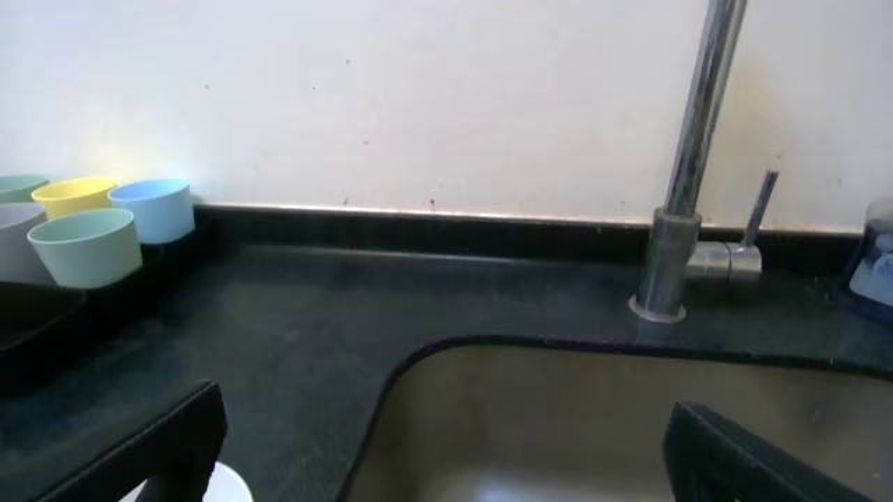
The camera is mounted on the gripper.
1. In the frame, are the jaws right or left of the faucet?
left
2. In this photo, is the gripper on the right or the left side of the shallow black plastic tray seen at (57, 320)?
right
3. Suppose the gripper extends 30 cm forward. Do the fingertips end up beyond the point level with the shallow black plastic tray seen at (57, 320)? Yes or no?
yes
